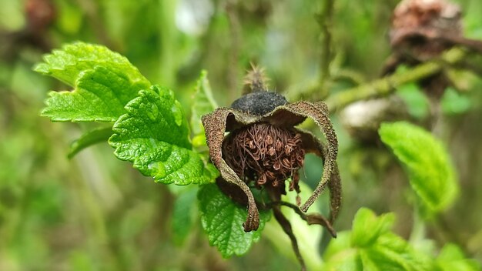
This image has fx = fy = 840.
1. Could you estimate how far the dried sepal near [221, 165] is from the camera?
approximately 13.9 centimeters
